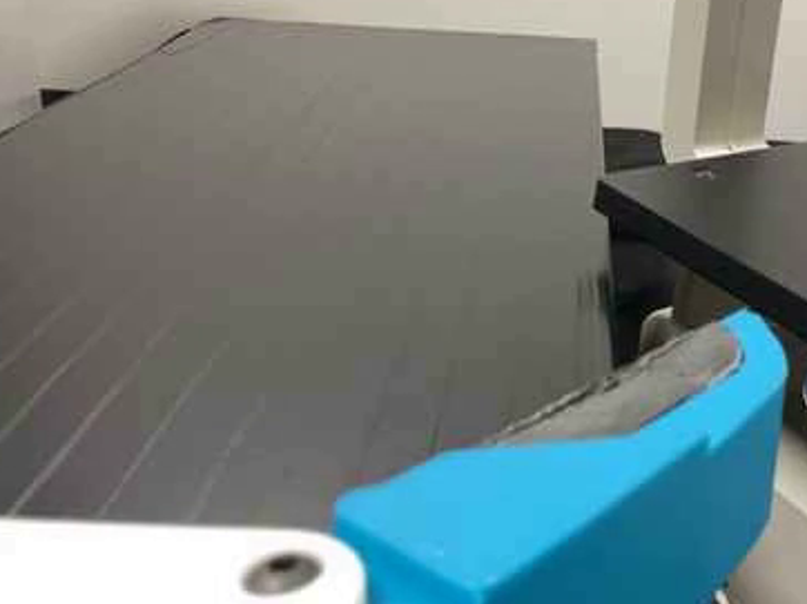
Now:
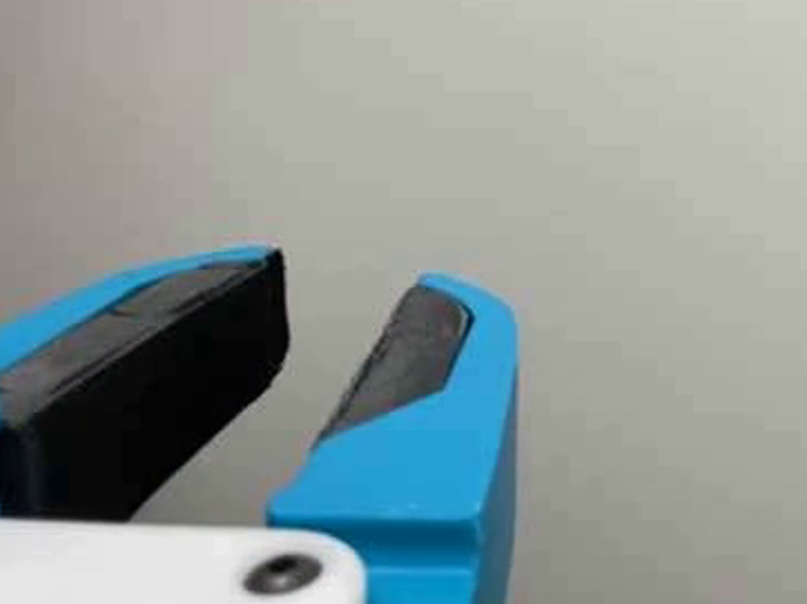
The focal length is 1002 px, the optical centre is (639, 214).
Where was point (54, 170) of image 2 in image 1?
out of view
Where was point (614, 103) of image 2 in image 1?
out of view
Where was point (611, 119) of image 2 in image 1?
out of view
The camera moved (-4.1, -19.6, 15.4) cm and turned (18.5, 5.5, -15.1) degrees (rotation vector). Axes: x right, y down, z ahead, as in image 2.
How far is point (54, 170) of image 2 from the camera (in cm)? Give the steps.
Match in image 1: out of view, so can't triangulate
Depth ≈ 85.3 cm
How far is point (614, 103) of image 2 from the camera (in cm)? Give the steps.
Match in image 1: out of view, so can't triangulate
Depth ≈ 85.9 cm
